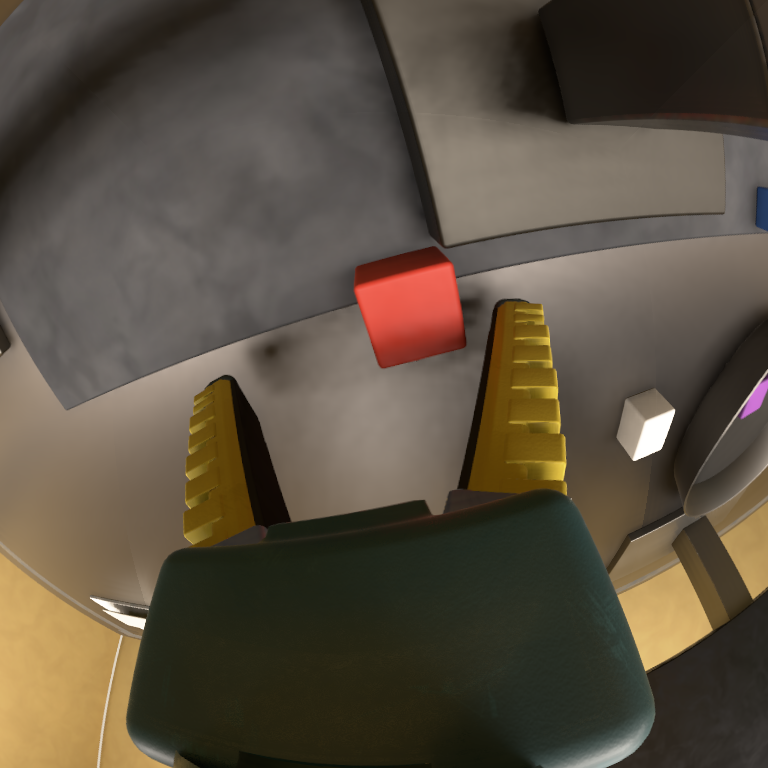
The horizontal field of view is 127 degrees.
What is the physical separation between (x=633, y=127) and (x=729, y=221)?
0.389 ft

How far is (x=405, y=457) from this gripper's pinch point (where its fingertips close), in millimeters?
81

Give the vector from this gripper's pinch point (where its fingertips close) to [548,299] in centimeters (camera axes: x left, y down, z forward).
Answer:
(-8.6, -3.3, 0.8)

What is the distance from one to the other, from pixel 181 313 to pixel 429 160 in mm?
121

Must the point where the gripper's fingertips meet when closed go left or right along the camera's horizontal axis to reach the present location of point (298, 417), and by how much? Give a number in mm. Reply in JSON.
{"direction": "left", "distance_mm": 38}

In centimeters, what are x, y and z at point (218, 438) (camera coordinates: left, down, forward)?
(5.2, 1.7, 9.9)

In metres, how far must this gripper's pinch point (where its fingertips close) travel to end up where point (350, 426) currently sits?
0.054

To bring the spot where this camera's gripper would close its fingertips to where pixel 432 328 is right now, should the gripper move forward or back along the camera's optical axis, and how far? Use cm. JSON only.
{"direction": "back", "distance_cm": 2.1}

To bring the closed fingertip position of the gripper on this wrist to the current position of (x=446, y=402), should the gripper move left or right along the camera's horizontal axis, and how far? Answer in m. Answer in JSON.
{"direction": "right", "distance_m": 0.040}

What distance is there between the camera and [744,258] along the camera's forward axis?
13.0cm

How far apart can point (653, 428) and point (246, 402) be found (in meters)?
0.230

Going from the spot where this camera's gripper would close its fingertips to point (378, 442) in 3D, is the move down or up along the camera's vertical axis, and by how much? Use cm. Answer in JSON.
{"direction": "down", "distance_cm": 4.0}

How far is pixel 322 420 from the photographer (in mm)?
181

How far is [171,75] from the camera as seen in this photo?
7.7 centimetres

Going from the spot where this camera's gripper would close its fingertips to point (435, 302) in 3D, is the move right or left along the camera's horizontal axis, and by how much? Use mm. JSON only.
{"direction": "right", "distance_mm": 25}

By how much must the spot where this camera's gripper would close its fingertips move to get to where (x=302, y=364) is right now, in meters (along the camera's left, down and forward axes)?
(0.031, -0.002, 0.021)

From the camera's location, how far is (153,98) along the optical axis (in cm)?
8.1

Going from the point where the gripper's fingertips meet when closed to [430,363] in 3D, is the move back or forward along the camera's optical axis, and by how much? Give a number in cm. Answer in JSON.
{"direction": "forward", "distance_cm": 2.5}

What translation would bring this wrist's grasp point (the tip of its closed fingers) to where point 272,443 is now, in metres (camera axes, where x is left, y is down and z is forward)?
(0.056, 0.041, 0.048)

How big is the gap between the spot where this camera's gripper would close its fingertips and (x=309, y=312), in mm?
33
